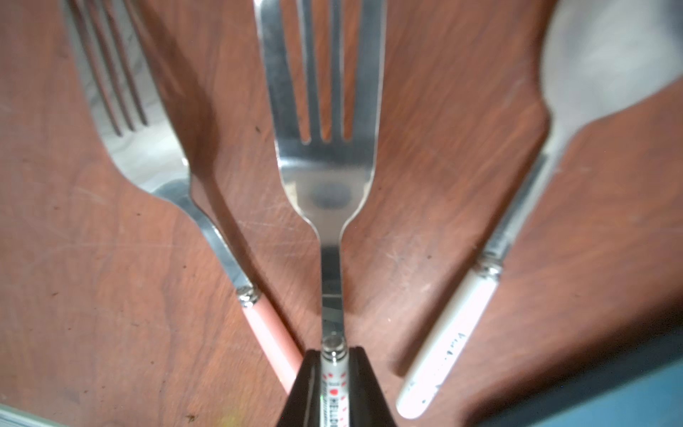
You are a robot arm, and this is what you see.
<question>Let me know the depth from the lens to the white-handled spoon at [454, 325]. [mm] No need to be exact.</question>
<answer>Around 88 mm.</answer>
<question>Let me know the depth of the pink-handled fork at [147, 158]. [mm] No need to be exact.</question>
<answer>Around 70 mm.</answer>
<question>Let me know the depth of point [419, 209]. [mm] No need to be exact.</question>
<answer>Around 78 mm.</answer>
